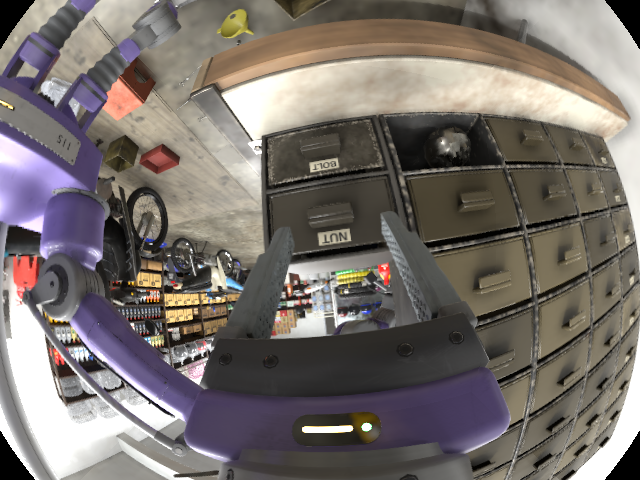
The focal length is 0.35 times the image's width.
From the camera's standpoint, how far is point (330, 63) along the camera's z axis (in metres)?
0.159

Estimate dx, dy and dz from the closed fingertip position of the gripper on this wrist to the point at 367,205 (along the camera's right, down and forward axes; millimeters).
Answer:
(33, -25, 44)

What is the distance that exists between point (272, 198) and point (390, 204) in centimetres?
12.0

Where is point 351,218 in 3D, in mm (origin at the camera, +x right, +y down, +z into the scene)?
(28, -19, 197)

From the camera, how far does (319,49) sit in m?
0.146

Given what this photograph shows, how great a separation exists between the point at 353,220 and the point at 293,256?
0.108 metres

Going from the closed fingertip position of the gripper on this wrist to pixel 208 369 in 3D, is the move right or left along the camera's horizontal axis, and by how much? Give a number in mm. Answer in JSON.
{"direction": "left", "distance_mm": 46}

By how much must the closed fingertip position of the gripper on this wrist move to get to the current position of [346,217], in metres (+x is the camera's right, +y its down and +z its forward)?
(0.011, -0.012, 0.026)

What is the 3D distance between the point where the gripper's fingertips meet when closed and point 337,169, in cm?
8.6

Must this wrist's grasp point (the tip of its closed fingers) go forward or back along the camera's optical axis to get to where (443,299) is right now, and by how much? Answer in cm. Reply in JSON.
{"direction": "back", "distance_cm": 9.3}

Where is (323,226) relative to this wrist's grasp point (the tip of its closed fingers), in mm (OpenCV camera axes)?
(-9, -5, 44)

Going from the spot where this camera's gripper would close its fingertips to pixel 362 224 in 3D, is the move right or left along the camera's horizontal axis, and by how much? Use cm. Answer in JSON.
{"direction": "right", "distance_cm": 2.8}

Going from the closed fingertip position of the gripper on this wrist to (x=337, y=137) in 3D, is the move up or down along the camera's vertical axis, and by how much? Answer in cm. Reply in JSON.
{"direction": "up", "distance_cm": 9.6}

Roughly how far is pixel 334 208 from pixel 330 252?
0.177 metres

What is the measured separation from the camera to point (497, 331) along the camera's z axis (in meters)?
0.165

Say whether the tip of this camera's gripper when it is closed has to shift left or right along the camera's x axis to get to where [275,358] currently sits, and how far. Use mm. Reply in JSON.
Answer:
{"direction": "left", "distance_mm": 25}

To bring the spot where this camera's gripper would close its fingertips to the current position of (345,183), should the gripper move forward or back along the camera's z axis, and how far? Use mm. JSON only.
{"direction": "forward", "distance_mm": 52}

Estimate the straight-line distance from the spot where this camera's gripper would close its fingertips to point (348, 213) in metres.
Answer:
0.033

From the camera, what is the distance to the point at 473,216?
0.192m

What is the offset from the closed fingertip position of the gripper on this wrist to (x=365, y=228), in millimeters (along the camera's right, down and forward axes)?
(30, -3, 40)
